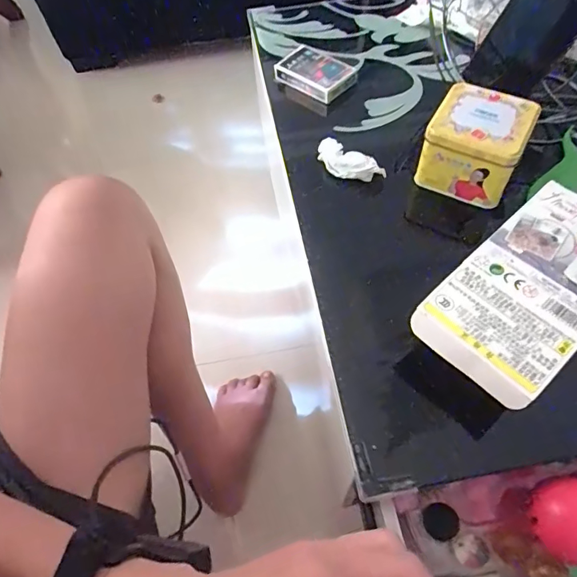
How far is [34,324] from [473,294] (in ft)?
1.370

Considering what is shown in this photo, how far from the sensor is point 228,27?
4.062 ft

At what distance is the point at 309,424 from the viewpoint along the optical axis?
712 millimetres

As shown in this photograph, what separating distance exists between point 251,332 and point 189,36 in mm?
947

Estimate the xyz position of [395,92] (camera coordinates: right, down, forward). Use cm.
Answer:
(13.3, -24.5, 56.5)

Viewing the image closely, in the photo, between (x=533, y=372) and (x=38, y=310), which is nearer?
(x=533, y=372)

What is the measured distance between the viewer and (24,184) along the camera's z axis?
147.3 cm

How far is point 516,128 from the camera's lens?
1.382ft

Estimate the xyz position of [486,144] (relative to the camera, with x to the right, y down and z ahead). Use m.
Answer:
(0.182, -0.132, 0.416)

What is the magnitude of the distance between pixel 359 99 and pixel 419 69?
94 mm

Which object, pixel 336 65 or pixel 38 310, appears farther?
pixel 336 65

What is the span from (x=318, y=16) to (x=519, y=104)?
377 millimetres

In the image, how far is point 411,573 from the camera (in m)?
0.209

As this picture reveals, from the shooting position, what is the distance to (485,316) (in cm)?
33.5

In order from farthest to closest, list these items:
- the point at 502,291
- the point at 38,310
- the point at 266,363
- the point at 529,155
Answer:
the point at 266,363, the point at 529,155, the point at 38,310, the point at 502,291

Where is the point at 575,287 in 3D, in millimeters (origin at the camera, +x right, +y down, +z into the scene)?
(216, -1, 341)

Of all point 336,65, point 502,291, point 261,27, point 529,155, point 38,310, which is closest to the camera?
point 502,291

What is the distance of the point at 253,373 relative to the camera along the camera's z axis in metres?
0.745

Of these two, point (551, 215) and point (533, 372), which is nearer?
point (533, 372)

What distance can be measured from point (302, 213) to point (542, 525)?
34.3cm

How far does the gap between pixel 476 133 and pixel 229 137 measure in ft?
2.425

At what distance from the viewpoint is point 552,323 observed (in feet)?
1.083

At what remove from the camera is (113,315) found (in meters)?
0.481
